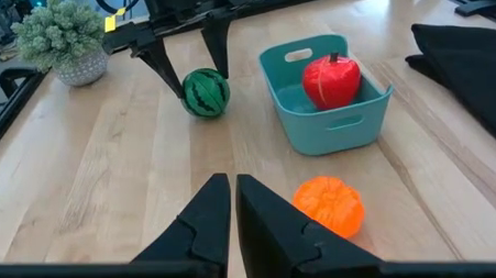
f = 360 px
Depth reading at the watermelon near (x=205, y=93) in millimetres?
416 millimetres.

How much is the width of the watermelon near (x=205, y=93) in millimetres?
54 millimetres.

